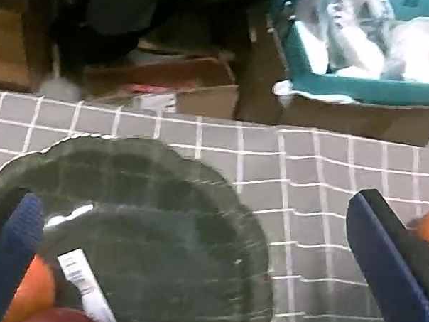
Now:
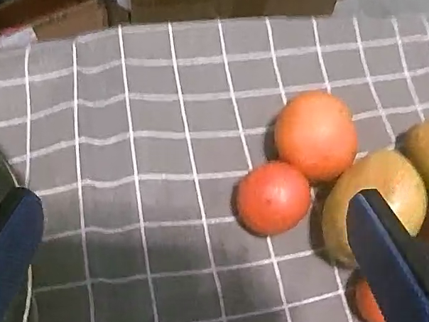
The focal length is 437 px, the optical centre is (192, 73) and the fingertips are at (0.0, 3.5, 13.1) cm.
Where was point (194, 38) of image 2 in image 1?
[365, 150]
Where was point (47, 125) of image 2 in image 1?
[257, 191]
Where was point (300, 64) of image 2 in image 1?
out of view
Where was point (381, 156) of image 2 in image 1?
out of view
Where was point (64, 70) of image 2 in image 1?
[272, 152]
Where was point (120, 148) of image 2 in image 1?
[315, 221]
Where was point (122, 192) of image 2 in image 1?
[317, 253]
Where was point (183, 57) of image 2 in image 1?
[357, 163]
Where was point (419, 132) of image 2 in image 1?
out of view
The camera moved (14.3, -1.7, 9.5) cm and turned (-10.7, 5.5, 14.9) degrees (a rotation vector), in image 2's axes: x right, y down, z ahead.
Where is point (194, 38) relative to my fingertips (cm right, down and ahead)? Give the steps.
Same point in image 1: (365, 150)
Lens distortion: too large to triangulate
Depth ≈ 35.4 cm
Right of the camera = (x − centre x) × depth / focal length = (194 − 192) × 35.4 / 437 = 0.2 cm
Down from the camera = (y − centre y) × depth / focal length = (38 − 73) × 35.4 / 437 = -2.8 cm
Offset = (right, down, depth) − fingertips = (0.2, -2.8, 35.4) − (0.0, 3.5, 13.1) = (0.2, -6.3, 22.3) cm
Between the fingers? no
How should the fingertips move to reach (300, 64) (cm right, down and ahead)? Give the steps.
Same point in image 1: out of view, so can't triangulate
Depth ≈ 35.4 cm
Right of the camera ≈ 9.0 cm
Down from the camera ≈ -0.7 cm
Offset = (right, down, depth) − fingertips = (9.0, -0.7, 35.4) − (0.0, 3.5, 13.1) = (9.0, -4.2, 22.3) cm
Between the fingers? no
